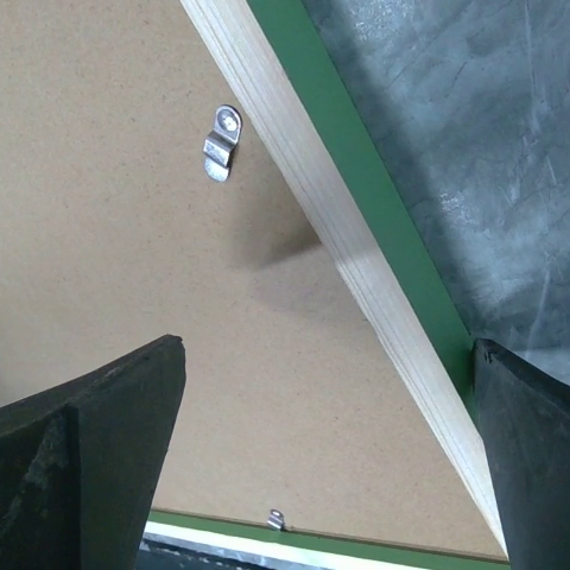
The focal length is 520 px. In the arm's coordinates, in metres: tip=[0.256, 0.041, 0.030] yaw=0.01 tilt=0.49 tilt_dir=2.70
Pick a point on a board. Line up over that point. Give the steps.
Board: pixel (44, 242)
Where the gripper would land: (349, 313)
Offset right in the image ≈ -0.138 m
Offset up in the image ≈ -0.011 m (measured parallel to the ground, though from here the point appears above the landing spot)
Image right, in the arm's axes = (cos(yaw), sin(yaw)) = (cos(0.01), sin(0.01)) = (1.000, 0.010)
Image up, in the arm's axes = (-sin(yaw), cos(yaw)) = (-0.010, 1.000)
Move = offset right * image right + offset up * image up = -0.138 * (1.000, 0.010) + (-0.011) * (-0.010, 1.000) = (-0.138, -0.012) m
Target = tip + move = (0.256, 0.041) + (-0.138, -0.012) = (0.118, 0.029) m
Distance to move = sqrt((-0.138)^2 + (-0.012)^2) = 0.139 m
Already lined up (within 0.02 m)? 0.139 >= 0.02, so no
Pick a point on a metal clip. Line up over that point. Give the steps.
Metal clip: pixel (222, 139)
Where the gripper would land: (349, 313)
Offset right in the image ≈ -0.039 m
Offset up in the image ≈ 0.050 m
Image right, in the arm's axes = (cos(yaw), sin(yaw)) = (cos(0.01), sin(0.01)) = (1.000, 0.010)
Image up, in the arm's axes = (-sin(yaw), cos(yaw)) = (-0.010, 1.000)
Move = offset right * image right + offset up * image up = -0.039 * (1.000, 0.010) + 0.050 * (-0.010, 1.000) = (-0.040, 0.050) m
Target = tip + move = (0.256, 0.041) + (-0.040, 0.050) = (0.216, 0.091) m
Distance to move = sqrt((-0.040)^2 + 0.050^2) = 0.064 m
Already lined up (within 0.02 m)? 0.064 >= 0.02, so no
